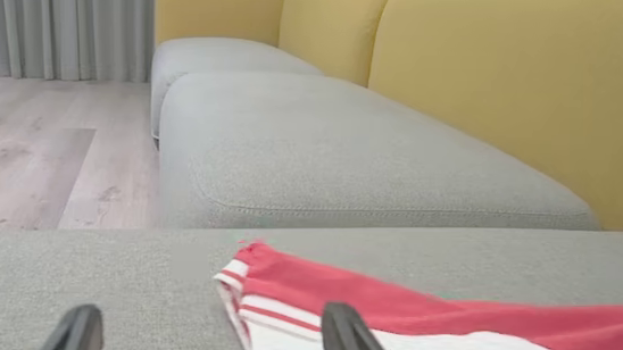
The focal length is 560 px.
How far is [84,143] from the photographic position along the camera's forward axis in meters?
2.057

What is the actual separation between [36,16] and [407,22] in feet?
8.816

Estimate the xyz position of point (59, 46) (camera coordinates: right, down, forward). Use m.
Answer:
(-1.564, -0.820, 3.420)

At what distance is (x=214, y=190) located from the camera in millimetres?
683

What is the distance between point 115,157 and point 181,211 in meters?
1.327

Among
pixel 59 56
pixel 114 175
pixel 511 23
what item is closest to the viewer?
pixel 511 23

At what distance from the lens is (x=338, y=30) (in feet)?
6.553

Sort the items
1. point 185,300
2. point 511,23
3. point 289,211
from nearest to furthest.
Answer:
point 185,300, point 289,211, point 511,23

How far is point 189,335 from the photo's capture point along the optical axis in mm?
288

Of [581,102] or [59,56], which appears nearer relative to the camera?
[581,102]

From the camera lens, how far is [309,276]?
32.7 cm

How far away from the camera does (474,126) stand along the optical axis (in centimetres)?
118.3

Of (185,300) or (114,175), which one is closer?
(185,300)

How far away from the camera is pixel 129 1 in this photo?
136.42 inches

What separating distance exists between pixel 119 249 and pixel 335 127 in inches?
23.37

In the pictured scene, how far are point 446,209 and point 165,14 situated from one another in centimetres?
239.0

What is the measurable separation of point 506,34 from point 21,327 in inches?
41.03

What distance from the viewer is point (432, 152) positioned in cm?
86.7

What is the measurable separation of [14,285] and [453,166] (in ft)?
2.048

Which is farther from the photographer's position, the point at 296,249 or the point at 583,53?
the point at 583,53

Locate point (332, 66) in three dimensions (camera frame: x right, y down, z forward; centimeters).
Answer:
(6.1, -36.1, 201.7)

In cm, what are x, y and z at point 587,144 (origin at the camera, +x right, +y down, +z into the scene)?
(39.0, -3.8, 89.3)

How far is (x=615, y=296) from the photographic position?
409 mm
